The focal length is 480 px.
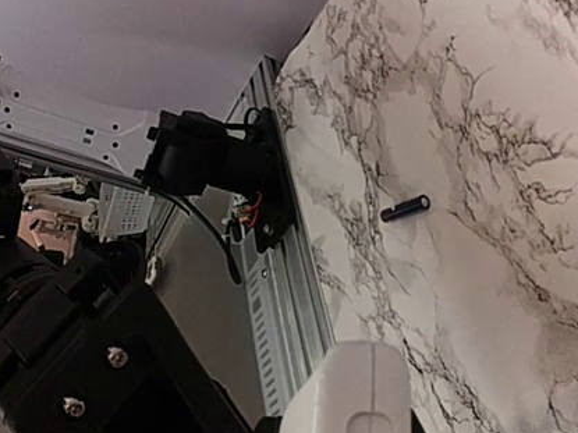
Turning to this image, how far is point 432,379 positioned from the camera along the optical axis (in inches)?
11.19

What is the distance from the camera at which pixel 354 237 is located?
15.55 inches

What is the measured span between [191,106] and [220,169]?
0.860 ft

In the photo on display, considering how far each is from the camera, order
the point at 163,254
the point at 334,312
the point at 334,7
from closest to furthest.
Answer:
the point at 334,312, the point at 334,7, the point at 163,254

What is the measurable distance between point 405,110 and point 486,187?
116 mm

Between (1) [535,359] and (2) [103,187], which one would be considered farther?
(2) [103,187]

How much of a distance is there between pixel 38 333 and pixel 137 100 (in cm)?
63.8

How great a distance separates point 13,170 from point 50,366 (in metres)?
0.15

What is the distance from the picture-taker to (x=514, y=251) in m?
0.25

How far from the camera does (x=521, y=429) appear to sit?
22.0 cm

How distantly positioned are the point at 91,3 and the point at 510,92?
556mm

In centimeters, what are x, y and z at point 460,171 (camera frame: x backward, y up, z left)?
(-30.6, 2.9, -11.4)

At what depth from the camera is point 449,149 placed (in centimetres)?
32.0

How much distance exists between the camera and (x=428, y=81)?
1.163ft

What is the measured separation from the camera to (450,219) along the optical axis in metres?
0.30

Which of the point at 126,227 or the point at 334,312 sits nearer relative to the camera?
the point at 334,312

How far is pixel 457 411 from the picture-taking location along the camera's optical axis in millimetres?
261

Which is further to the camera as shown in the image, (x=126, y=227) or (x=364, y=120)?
(x=126, y=227)

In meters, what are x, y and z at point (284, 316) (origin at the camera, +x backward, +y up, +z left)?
(-0.458, -0.097, 0.005)

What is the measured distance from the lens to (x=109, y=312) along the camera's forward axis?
141 millimetres

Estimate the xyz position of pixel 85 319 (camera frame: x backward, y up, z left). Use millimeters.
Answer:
(-143, -33, 65)

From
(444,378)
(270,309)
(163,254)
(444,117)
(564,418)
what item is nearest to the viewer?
(564,418)

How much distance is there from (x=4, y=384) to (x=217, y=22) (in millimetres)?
599
